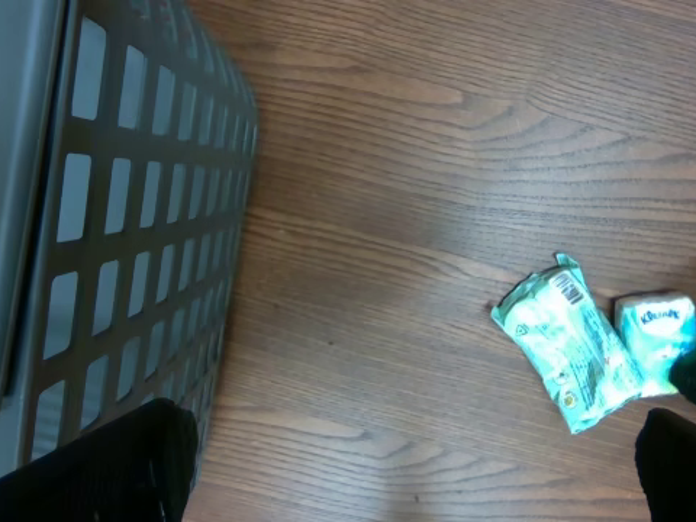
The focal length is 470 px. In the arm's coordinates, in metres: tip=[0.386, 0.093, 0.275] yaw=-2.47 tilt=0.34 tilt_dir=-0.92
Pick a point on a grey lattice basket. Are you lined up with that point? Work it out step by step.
Grey lattice basket: at (128, 219)
Where the gripper would land: (409, 263)
Offset right in the image ≈ -0.100 m
Offset up in the image ≈ 0.040 m
Image right, in the arm's axes = (cos(yaw), sin(yaw)) = (cos(-2.47), sin(-2.47)) = (-0.783, -0.622)
Image up, in the arm's axes = (-sin(yaw), cos(yaw)) = (0.622, -0.783)
Move = offset right × image right + offset up × image up = -0.100 × (-0.783, -0.622) + 0.040 × (0.622, -0.783) = (0.103, 0.031) m
New position = tip + move = (0.386, 0.093) + (0.103, 0.031) = (0.489, 0.124) m
Length of the move = √(0.103² + 0.031²) = 0.108 m
Lined up (within 0.02 m)? 0.108 ≥ 0.02, so no
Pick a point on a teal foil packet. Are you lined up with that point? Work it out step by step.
Teal foil packet: at (547, 313)
Where the gripper would land: (409, 263)
Offset right in the image ≈ 0.105 m
Offset up in the image ≈ -0.035 m
Image right, in the arm's axes = (cos(yaw), sin(yaw)) = (cos(-2.47), sin(-2.47)) = (-0.783, -0.622)
Image up, in the arm's axes = (-sin(yaw), cos(yaw)) = (0.622, -0.783)
Move = offset right × image right + offset up × image up = 0.105 × (-0.783, -0.622) + (-0.035) × (0.622, -0.783) = (-0.104, -0.038) m
New position = tip + move = (0.386, 0.093) + (-0.104, -0.038) = (0.282, 0.055) m
Length of the move = √((-0.104)² + (-0.038)²) = 0.111 m
Lined up (within 0.02 m)? 0.111 ≥ 0.02, so no
